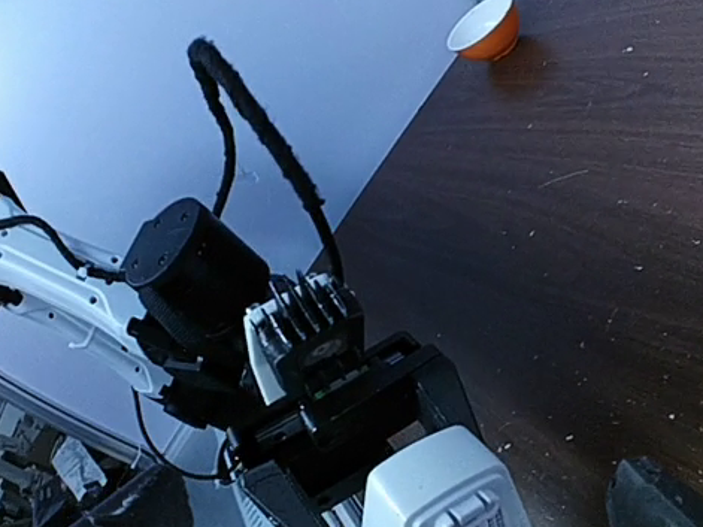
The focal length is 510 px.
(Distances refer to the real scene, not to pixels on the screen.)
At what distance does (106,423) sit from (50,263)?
51.6 cm

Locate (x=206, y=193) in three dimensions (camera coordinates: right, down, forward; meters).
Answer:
(-0.218, -0.103, 0.737)

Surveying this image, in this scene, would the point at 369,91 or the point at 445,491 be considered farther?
the point at 369,91

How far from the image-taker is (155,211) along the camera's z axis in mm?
715

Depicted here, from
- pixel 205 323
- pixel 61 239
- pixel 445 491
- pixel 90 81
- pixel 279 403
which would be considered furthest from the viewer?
pixel 90 81

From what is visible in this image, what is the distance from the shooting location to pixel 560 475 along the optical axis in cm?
29.5

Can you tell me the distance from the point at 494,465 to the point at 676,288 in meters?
0.231

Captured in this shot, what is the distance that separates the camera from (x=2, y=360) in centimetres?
65.2

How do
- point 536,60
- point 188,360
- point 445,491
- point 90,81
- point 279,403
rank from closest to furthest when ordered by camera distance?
point 445,491, point 279,403, point 188,360, point 536,60, point 90,81

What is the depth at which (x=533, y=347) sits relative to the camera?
37.0 centimetres

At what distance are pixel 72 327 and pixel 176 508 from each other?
0.415m

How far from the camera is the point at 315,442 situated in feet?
0.708

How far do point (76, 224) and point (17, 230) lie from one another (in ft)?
1.203

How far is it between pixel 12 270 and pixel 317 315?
11.61 inches

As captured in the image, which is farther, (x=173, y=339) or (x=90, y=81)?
(x=90, y=81)

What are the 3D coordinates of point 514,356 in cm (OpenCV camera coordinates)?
(12.7, 7.4, 38.2)

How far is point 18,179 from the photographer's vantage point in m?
0.623

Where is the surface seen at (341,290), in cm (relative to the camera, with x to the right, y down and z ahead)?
(-0.4, 0.9, 17.0)

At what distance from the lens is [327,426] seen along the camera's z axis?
0.213 m

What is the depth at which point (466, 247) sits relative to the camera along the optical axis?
19.68 inches

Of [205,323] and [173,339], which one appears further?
[173,339]

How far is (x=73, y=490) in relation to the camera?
2.461 feet

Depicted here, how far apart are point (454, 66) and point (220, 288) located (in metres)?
0.638
